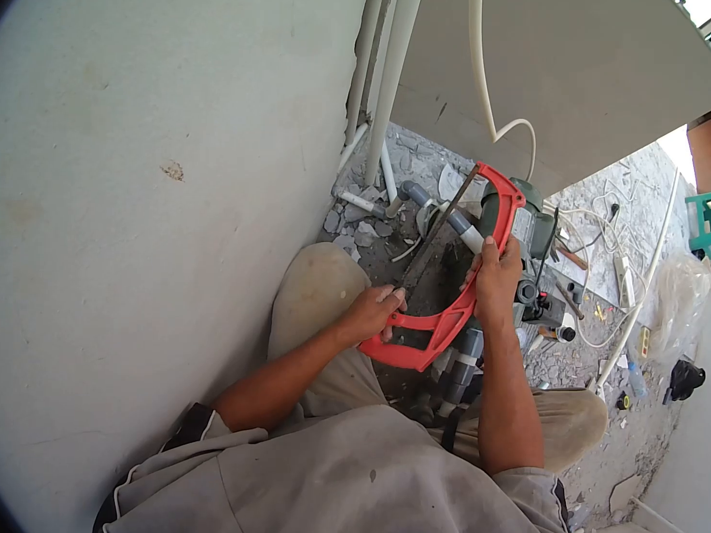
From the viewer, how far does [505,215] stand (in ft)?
1.42

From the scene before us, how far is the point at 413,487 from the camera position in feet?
0.64

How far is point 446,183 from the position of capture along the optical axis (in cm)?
82.7

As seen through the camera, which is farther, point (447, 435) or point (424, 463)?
point (447, 435)

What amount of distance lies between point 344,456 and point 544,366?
0.85m

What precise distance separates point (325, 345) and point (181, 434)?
23.8cm

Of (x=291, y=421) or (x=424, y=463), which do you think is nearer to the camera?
(x=424, y=463)

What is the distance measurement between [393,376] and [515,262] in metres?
0.53

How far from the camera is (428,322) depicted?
1.523 feet

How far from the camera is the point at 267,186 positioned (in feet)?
1.02

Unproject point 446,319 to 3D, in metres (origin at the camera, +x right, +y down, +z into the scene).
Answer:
(0.141, 0.084, 0.444)

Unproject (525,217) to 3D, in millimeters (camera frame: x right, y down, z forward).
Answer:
(378, -108, 581)

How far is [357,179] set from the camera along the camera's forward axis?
0.81m

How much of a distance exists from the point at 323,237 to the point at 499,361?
567 mm

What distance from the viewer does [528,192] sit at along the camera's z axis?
22.96 inches

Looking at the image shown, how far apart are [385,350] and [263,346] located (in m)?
0.26

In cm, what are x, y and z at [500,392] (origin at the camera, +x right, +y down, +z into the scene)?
(19.0, 17.2, 33.9)

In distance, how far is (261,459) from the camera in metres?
0.24

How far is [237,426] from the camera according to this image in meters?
0.31

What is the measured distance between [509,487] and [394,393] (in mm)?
541
